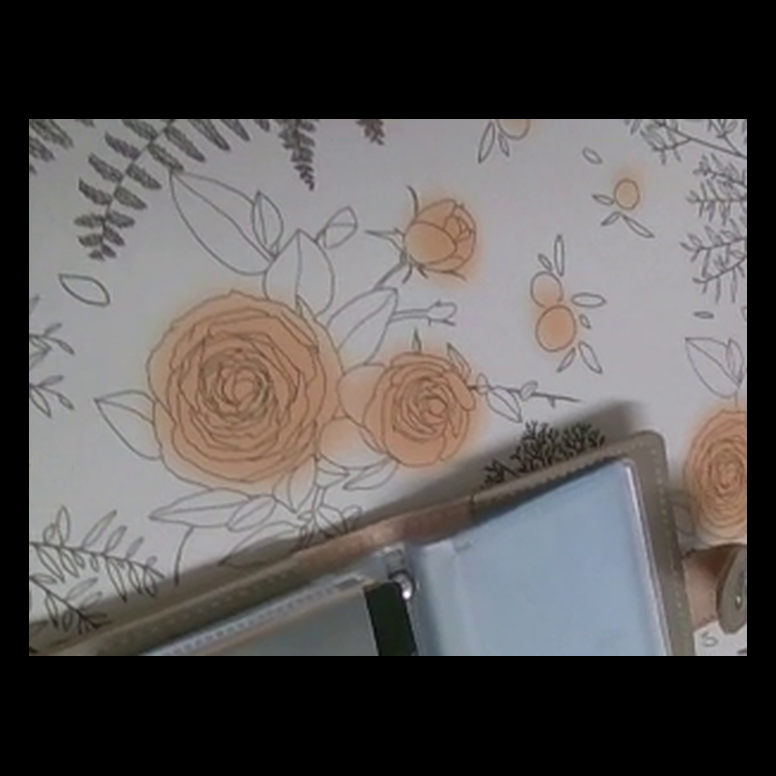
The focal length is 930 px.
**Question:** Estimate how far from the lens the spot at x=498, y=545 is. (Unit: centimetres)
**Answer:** 21.2 cm

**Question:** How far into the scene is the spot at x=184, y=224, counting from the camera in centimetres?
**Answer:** 19.1 cm

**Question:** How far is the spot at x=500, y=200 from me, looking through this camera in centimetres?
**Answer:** 22.3 cm

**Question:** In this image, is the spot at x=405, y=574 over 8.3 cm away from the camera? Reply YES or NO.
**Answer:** YES

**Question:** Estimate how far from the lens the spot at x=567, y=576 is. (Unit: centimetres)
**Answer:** 22.0 cm

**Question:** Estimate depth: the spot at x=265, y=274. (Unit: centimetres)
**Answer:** 19.8 cm

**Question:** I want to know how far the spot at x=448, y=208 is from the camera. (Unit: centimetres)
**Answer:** 21.7 cm

